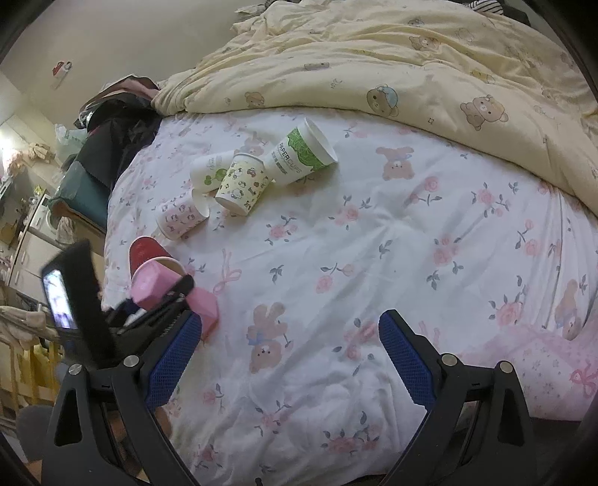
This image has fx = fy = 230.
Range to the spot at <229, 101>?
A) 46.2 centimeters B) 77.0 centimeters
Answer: A
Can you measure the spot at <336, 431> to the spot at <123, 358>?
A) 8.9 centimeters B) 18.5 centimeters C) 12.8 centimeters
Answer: B
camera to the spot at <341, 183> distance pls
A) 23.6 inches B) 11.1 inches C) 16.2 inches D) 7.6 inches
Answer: B
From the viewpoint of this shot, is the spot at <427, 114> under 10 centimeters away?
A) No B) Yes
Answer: A
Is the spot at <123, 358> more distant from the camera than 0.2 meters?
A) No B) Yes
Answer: A
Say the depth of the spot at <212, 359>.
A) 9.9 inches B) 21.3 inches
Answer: A
